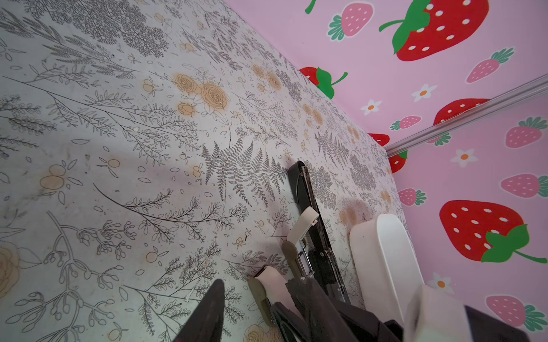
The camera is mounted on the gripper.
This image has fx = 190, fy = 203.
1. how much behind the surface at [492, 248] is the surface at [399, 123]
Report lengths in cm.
17.0 cm
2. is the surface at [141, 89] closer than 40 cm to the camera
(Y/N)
Y
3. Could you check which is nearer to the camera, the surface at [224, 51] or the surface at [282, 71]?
the surface at [224, 51]
